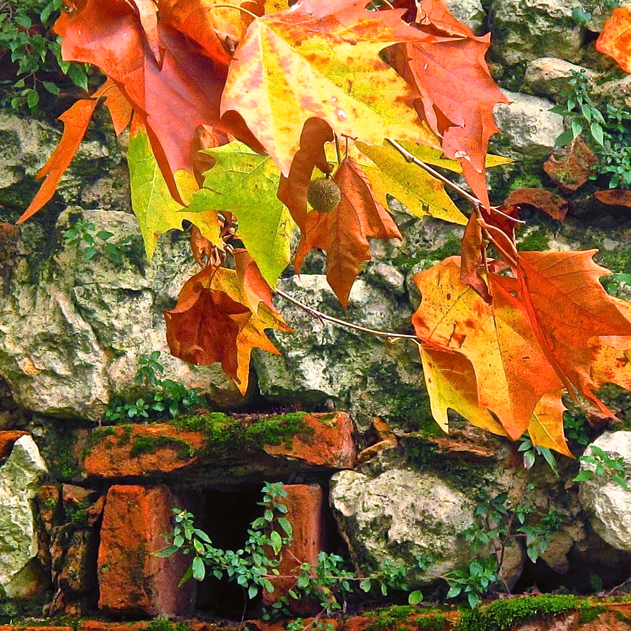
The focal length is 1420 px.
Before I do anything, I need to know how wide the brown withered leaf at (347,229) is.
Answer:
10.0 cm
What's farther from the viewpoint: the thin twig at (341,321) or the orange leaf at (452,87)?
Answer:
the thin twig
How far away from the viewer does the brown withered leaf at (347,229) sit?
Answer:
106.8 cm
